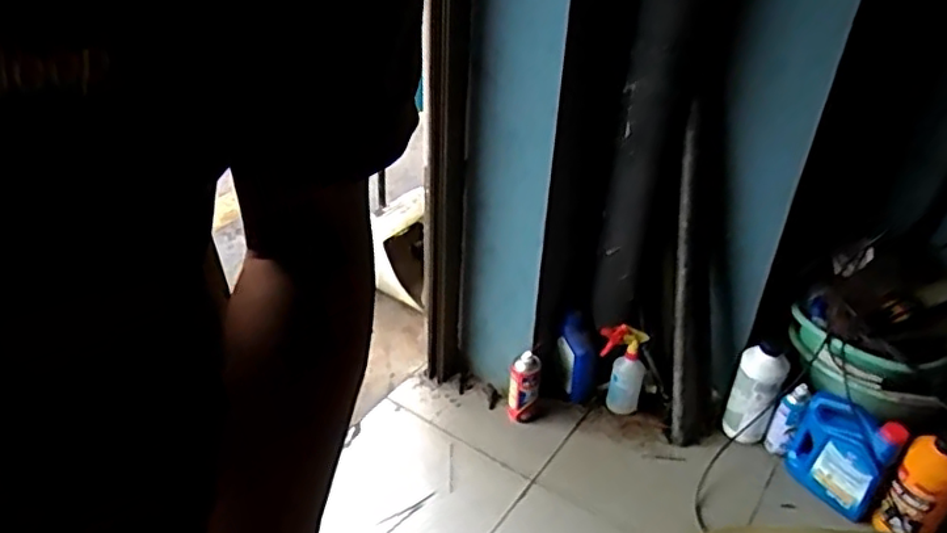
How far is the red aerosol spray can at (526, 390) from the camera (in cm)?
162.6
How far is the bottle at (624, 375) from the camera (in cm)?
159.6
